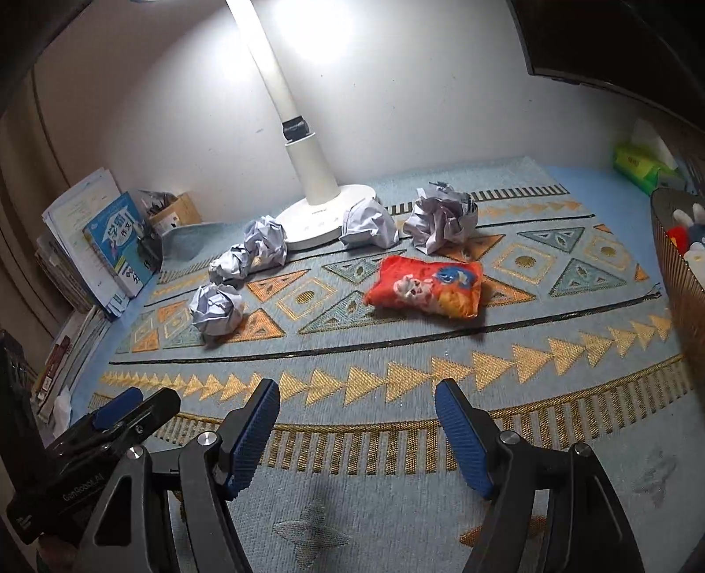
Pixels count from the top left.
Is pixel x=289, y=304 nearer to the camera than pixel x=268, y=269, or the other way round? pixel x=289, y=304
What is the depth value of pixel x=416, y=249 in m? No need to be exact. approx. 0.24 meters
Next, the distance between pixel x=499, y=437 and pixel x=395, y=340. Measure in m. No need to be exact. approx. 0.11 meters
is the camera less than 0.3 meters away from pixel x=187, y=197
Return a boolean. false
Compute the depth of pixel x=499, y=437 in camera coordinates. Measure in m. No need to be exact. approx. 0.07 meters
I'd like the distance from the camera to pixel x=395, y=340. Measure in m. No need to be exact. approx. 0.18 meters
Compute the depth of pixel x=325, y=310 in camera coordinates. Measure in m. No need to be exact. approx. 0.22 meters
So how far is pixel x=325, y=310 from pixel x=416, y=249 in m? No need to be exact. approx. 0.10 meters
